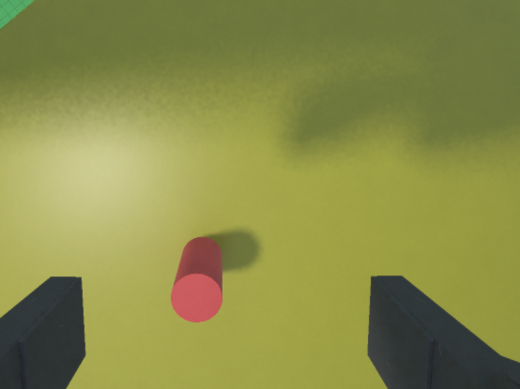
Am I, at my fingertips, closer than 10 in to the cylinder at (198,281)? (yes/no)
Yes.
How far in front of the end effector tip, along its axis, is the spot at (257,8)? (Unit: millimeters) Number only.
228
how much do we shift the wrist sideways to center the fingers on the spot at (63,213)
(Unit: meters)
left by 0.145
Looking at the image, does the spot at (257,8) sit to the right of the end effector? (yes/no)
Yes.
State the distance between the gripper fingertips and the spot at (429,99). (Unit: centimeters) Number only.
29.9
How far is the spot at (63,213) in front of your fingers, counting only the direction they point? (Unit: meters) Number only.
0.225
